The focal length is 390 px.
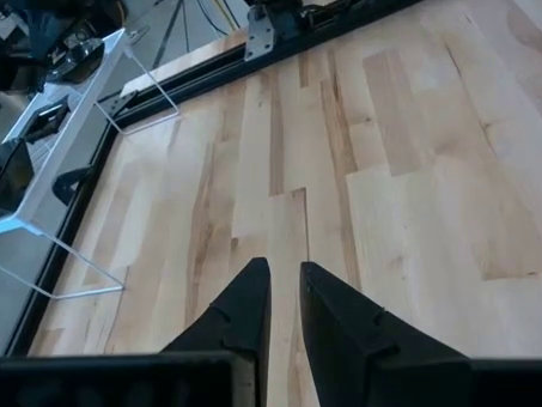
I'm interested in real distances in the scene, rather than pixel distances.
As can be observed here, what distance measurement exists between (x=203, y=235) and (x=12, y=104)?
4501 mm

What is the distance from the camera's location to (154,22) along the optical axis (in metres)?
3.846

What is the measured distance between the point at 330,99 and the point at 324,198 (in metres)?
0.161

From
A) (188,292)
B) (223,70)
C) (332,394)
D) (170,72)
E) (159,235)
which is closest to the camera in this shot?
(332,394)

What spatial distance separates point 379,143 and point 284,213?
12.7 cm

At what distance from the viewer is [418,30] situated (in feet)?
1.682

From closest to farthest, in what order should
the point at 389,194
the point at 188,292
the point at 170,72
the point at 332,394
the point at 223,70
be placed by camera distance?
the point at 332,394 < the point at 389,194 < the point at 188,292 < the point at 223,70 < the point at 170,72

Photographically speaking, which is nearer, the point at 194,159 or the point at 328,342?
the point at 328,342

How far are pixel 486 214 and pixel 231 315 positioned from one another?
0.308 metres

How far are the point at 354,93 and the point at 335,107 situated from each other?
29 mm

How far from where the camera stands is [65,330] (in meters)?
0.447

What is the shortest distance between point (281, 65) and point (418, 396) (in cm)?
60.9

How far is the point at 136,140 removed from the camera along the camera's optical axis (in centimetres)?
66.4

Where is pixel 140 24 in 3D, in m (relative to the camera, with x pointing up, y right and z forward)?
(1.835, -1.340, 3.920)

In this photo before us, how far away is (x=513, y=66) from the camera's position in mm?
405

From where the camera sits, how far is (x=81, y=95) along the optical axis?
1.591 ft

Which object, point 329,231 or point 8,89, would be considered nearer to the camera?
point 329,231

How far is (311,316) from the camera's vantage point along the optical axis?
0.295 ft

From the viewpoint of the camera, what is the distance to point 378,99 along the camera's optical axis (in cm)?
46.3

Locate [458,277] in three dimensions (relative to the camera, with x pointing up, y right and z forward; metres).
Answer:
(-0.056, 0.142, 0.299)

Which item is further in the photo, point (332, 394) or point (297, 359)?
point (297, 359)

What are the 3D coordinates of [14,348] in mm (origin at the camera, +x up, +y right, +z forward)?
(-173, -305, 440)

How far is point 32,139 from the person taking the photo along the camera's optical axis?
0.444 m
